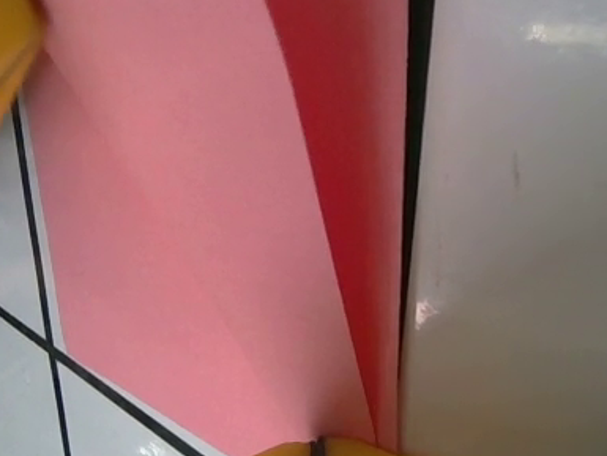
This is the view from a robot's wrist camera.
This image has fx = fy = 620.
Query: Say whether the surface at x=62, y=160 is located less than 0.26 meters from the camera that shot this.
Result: yep
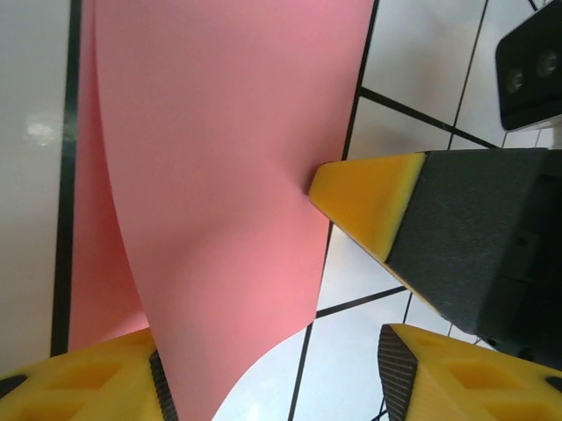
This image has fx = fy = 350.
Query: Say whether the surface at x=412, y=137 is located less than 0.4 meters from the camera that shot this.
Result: yep
